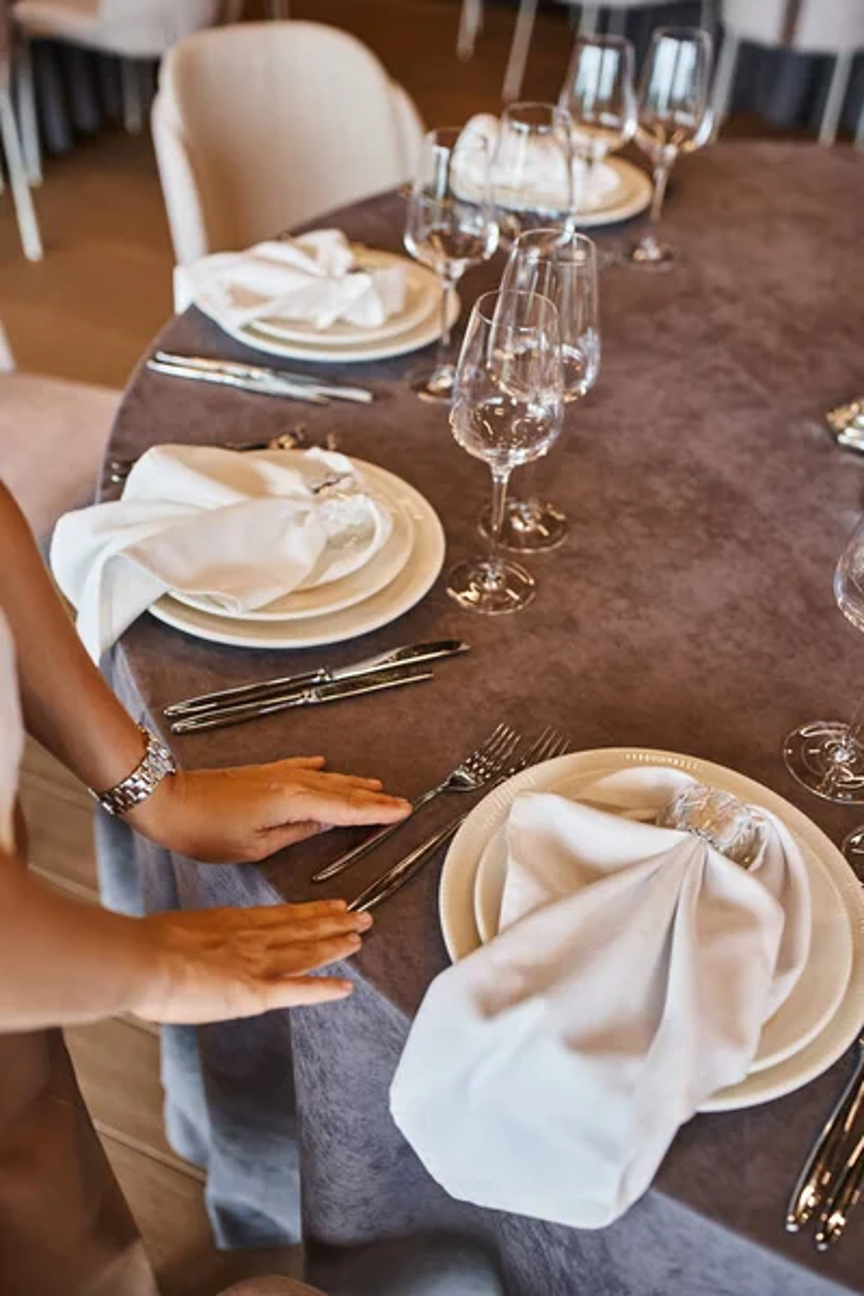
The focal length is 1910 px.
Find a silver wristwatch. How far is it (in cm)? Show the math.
Pixel: (139, 778)
Endpoints: (109, 813), (167, 748)
Size in pixels = sqrt((167 - 109)^2 + (813 - 748)^2) = 87 px
Actual size: about 5.5 cm
Distance = focal length * actual size / size in pixels = 1910 * 5.5 / 87 = 120.7 cm
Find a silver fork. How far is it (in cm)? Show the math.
Pixel: (450, 830)
Endpoints: (353, 912), (560, 733)
Size in pixels = sqrt((560 - 353)^2 + (912 - 733)^2) = 274 px
Actual size: about 16.6 cm
Distance = focal length * actual size / size in pixels = 1910 * 16.6 / 274 = 115.7 cm
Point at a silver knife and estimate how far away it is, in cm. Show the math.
Pixel: (318, 677)
Endpoints: (165, 711), (467, 644)
Size in pixels = sqrt((467 - 165)^2 + (711 - 644)^2) = 309 px
Actual size: about 21.1 cm
Distance = focal length * actual size / size in pixels = 1910 * 21.1 / 309 = 130.4 cm
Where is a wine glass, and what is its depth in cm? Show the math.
Pixel: (504, 422)
Endpoints: (487, 612), (517, 292)
Size in pixels = sqrt((517 - 487)^2 + (612 - 292)^2) = 321 px
Actual size: about 22.0 cm
Distance = focal length * actual size / size in pixels = 1910 * 22.0 / 321 = 130.9 cm
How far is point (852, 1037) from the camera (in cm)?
106.8
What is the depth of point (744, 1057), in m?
1.034
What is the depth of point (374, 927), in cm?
112.0
